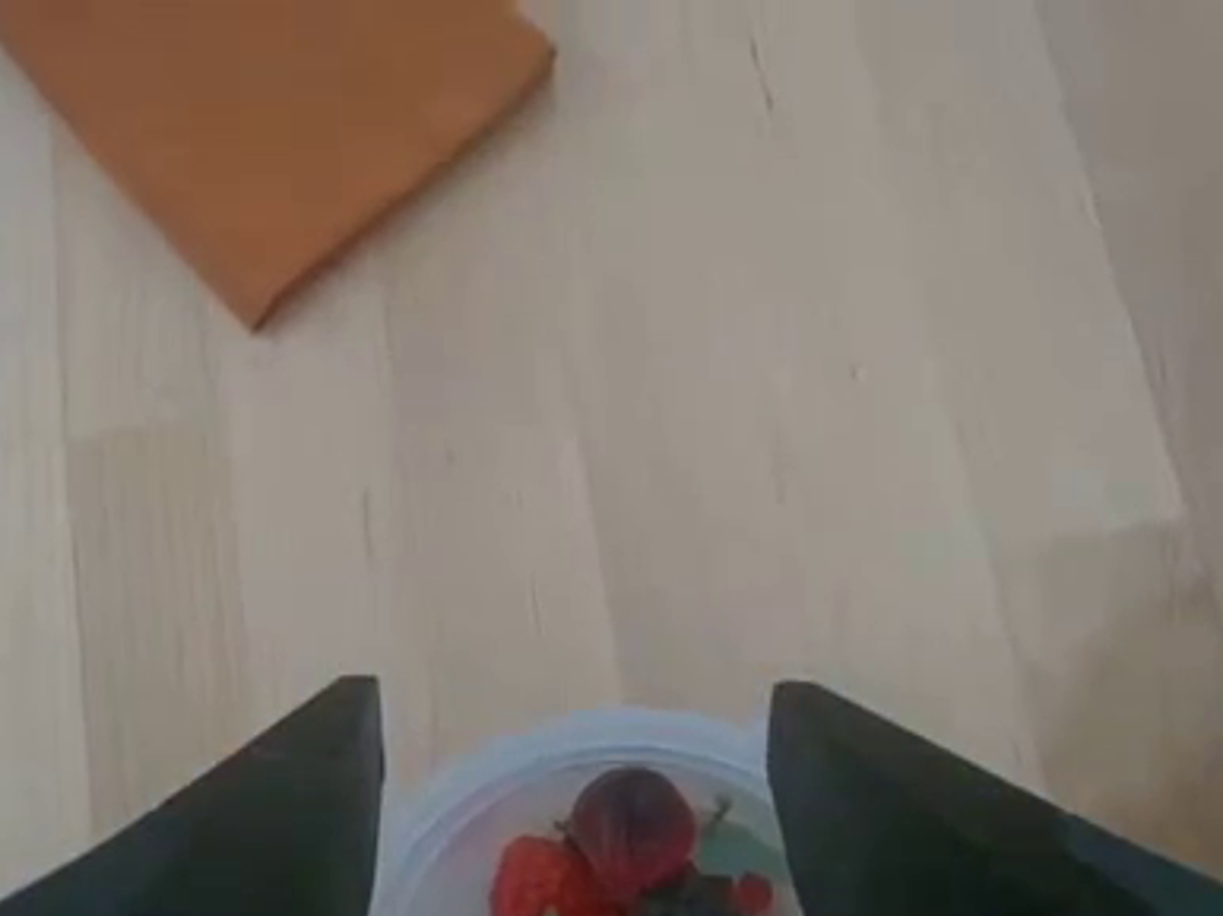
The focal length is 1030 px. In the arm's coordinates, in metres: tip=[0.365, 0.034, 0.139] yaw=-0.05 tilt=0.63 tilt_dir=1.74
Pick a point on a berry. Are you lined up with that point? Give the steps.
Berry: at (632, 812)
Spot straight below the gripper: (621, 771)
Error right in the image ≈ -0.001 m
Error up in the image ≈ -0.006 m
Image right, in the arm's axes = (cos(yaw), sin(yaw)) = (cos(-0.05), sin(-0.05)) = (0.999, -0.050)
Image up, in the arm's axes = (-sin(yaw), cos(yaw)) = (0.050, 0.999)
Move = error right * image right + error up * image up = -0.001 * (0.999, -0.050) + (-0.006) * (0.050, 0.999) = (-0.001, -0.006) m
New position = tip + move = (0.365, 0.034) + (-0.001, -0.006) = (0.364, 0.028) m
Distance to move = sqrt((-0.001)^2 + (-0.006)^2) = 0.006 m
Lined up (within 0.02 m)? 0.006 < 0.02, so yes
